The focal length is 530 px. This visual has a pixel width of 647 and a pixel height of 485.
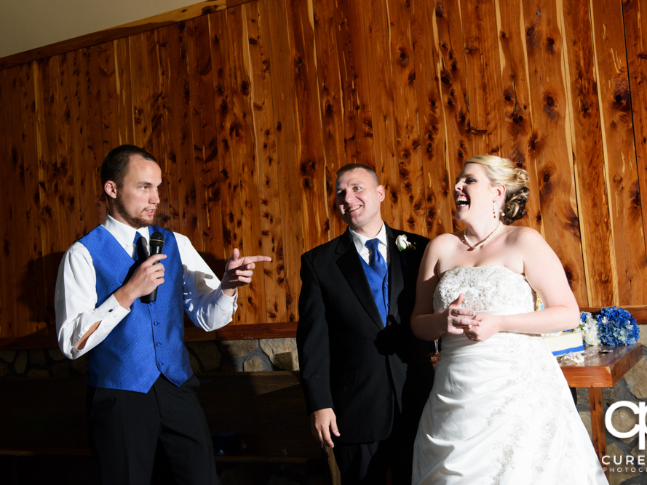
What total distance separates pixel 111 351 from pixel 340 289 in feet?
3.17

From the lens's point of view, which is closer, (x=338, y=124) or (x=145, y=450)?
(x=145, y=450)

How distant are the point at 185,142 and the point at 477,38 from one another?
2.05m

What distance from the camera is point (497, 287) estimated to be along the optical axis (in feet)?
6.17

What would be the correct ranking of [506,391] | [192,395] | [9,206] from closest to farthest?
[506,391], [192,395], [9,206]

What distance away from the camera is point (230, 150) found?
3638 mm

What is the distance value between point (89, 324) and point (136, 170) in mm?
713

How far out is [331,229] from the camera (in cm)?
338

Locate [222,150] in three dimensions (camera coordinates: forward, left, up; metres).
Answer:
(3.66, 0.70, 0.64)

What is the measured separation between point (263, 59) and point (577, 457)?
296 centimetres

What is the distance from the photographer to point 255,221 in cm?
356

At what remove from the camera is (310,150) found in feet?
11.3

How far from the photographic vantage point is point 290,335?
11.1 ft

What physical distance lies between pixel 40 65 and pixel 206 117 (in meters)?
1.55

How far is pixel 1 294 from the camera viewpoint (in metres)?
4.11

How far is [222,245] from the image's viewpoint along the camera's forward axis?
3.62 m

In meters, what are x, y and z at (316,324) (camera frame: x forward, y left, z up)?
(2.07, 0.03, -0.32)

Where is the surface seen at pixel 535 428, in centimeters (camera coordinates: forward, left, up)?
(174, -70, -62)

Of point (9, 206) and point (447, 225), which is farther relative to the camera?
point (9, 206)

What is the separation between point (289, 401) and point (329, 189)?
4.40 feet

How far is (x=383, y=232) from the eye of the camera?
2242 mm

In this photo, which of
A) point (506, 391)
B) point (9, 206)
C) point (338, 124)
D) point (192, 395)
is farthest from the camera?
point (9, 206)

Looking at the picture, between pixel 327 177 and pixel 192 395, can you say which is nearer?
pixel 192 395
